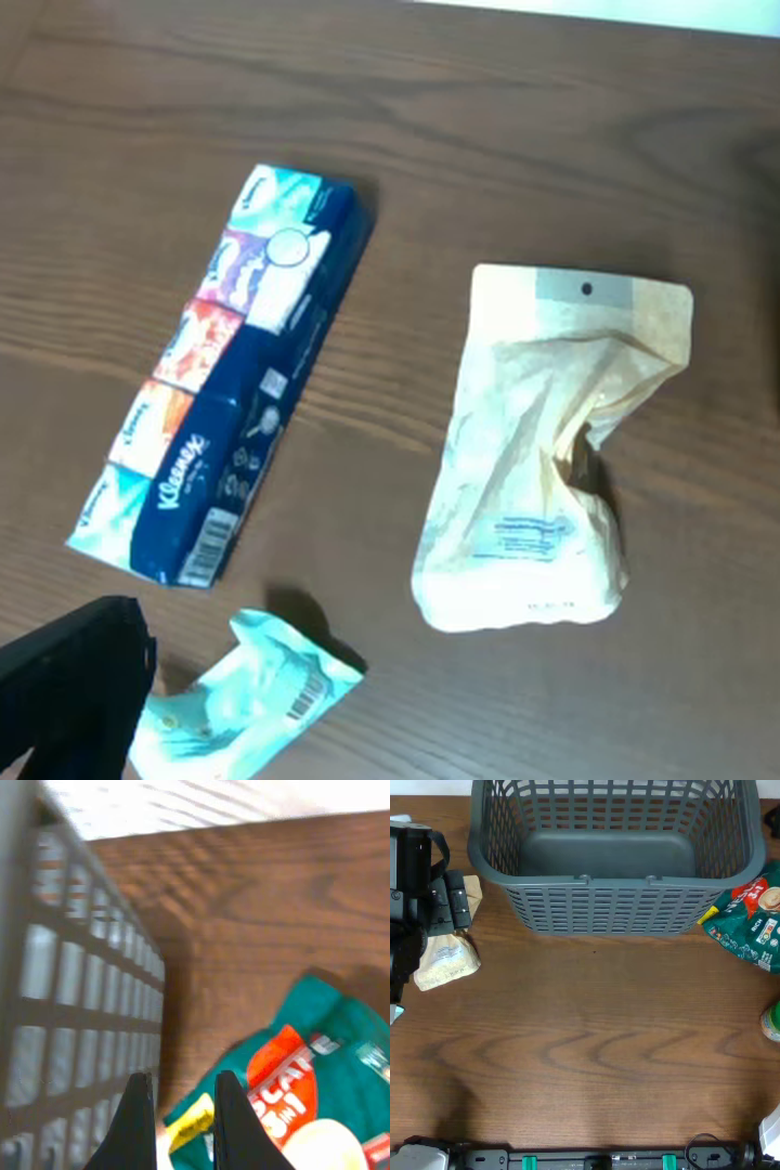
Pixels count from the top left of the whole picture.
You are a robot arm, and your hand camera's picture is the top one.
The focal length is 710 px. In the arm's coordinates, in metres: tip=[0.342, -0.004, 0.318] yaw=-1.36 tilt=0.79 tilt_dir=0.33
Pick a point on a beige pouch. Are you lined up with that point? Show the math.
Beige pouch: pixel (545, 442)
Spot straight below the gripper: (548, 631)
Gap right in the picture ~ 0.001 m
Gap up in the picture ~ 0.099 m
Picture right, in the arm's axes = (cos(yaw), sin(yaw)) = (cos(-1.36), sin(-1.36)) = (0.209, -0.978)
Picture up, in the arm's axes = (-sin(yaw), cos(yaw)) = (0.978, 0.209)
Move = gap right * picture right + gap up * picture up = 0.001 * (0.209, -0.978) + 0.099 * (0.978, 0.209) = (0.097, 0.020) m
Target = tip + move = (0.342, -0.004) + (0.097, 0.020) = (0.439, 0.016) m
Distance to move = sqrt(0.097**2 + 0.020**2) = 0.099 m
Lined up (within 0.02 m)? 0.099 >= 0.02, so no
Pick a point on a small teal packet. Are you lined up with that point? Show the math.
Small teal packet: pixel (252, 683)
Spot straight below the gripper: (548, 631)
Gap right in the picture ~ -0.162 m
Gap up in the picture ~ -0.030 m
Picture right, in the arm's axes = (cos(yaw), sin(yaw)) = (cos(-1.36), sin(-1.36)) = (0.209, -0.978)
Picture up, in the arm's axes = (-sin(yaw), cos(yaw)) = (0.978, 0.209)
Move = gap right * picture right + gap up * picture up = -0.162 * (0.209, -0.978) + (-0.030) * (0.978, 0.209) = (-0.063, 0.152) m
Target = tip + move = (0.342, -0.004) + (-0.063, 0.152) = (0.279, 0.148) m
Distance to move = sqrt((-0.063)**2 + 0.152**2) = 0.165 m
Lined up (within 0.02 m)? 0.165 >= 0.02, so no
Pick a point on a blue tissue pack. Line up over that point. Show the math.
Blue tissue pack: pixel (224, 402)
Spot straight below the gripper: (548, 631)
Gap right in the picture ~ -0.186 m
Gap up in the picture ~ 0.126 m
Picture right, in the arm's axes = (cos(yaw), sin(yaw)) = (cos(-1.36), sin(-1.36)) = (0.209, -0.978)
Picture up, in the arm's axes = (-sin(yaw), cos(yaw)) = (0.978, 0.209)
Move = gap right * picture right + gap up * picture up = -0.186 * (0.209, -0.978) + 0.126 * (0.978, 0.209) = (0.084, 0.208) m
Target = tip + move = (0.342, -0.004) + (0.084, 0.208) = (0.426, 0.204) m
Distance to move = sqrt(0.084**2 + 0.208**2) = 0.224 m
Lined up already (within 0.02 m)? 0.224 >= 0.02, so no
